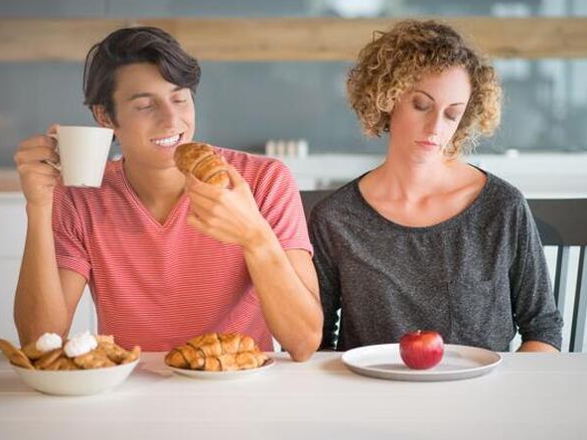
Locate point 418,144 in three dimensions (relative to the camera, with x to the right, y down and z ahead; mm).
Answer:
(238, -144, 1885)

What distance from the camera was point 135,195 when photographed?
5.66ft

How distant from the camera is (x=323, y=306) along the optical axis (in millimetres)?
1940

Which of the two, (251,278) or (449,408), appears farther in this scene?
(251,278)

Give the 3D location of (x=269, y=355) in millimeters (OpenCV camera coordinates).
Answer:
(-36, 207, 1515)

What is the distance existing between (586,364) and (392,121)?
72cm

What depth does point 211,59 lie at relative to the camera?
4.03 metres

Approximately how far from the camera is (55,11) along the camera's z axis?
4058 millimetres

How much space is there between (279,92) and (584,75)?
127cm

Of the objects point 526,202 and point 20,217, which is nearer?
point 526,202

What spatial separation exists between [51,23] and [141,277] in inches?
104

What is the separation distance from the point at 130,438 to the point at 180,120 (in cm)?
71

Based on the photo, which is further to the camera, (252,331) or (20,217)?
(20,217)

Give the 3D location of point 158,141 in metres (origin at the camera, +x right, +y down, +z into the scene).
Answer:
(-0.23, -0.13, 1.65)

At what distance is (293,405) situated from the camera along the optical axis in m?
1.18

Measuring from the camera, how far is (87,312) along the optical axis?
344cm

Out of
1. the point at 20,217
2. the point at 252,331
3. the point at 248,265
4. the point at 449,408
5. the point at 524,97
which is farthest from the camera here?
the point at 524,97

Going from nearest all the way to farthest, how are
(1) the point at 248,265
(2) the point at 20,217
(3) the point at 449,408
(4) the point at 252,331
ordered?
1. (3) the point at 449,408
2. (1) the point at 248,265
3. (4) the point at 252,331
4. (2) the point at 20,217

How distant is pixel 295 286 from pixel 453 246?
1.68 ft

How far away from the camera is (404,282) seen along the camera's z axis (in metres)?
1.88

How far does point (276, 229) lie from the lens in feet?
5.26

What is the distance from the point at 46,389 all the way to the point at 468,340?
2.94ft

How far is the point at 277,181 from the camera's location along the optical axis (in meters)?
1.68
